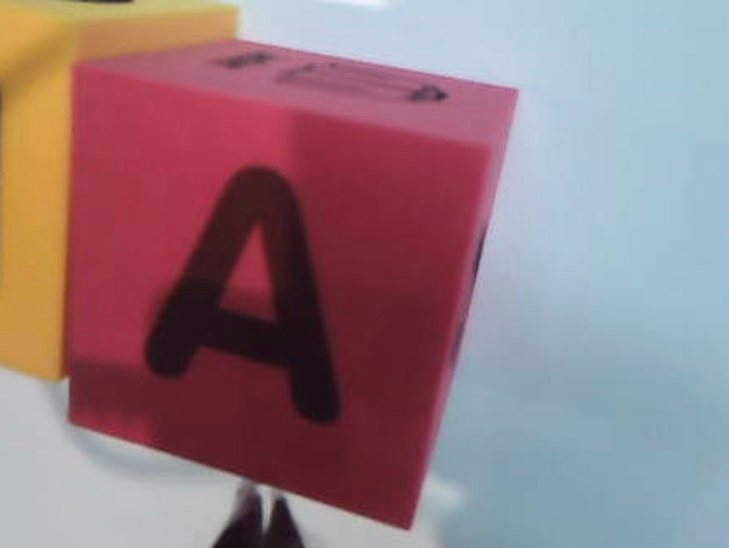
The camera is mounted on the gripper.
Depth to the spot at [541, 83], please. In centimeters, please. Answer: 12.4 centimetres
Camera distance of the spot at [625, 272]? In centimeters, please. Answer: 13.2 centimetres
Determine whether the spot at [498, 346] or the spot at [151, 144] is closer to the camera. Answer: the spot at [151, 144]
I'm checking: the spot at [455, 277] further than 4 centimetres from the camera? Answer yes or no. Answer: yes
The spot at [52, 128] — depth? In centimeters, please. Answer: 9.2 centimetres
